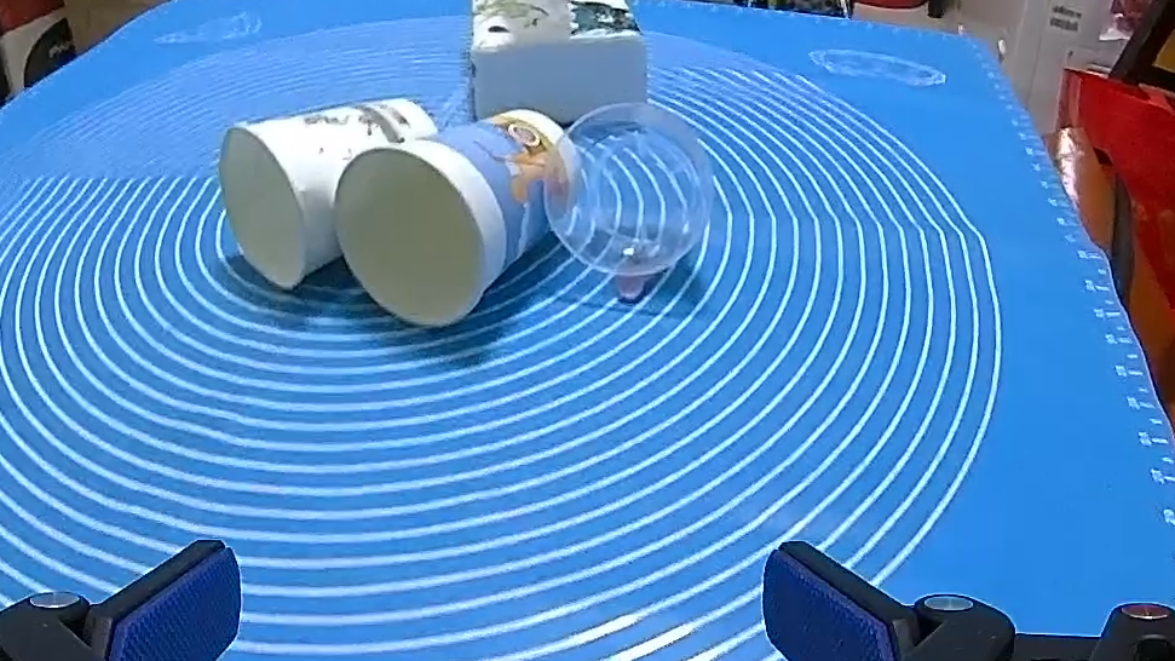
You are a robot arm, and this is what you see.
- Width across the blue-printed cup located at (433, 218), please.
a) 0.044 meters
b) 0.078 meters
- b)
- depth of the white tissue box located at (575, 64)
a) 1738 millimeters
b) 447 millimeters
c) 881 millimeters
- b)
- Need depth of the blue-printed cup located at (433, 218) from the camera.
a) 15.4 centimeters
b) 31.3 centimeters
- b)
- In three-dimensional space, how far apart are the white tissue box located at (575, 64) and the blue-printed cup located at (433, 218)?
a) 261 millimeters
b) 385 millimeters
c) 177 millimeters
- c)
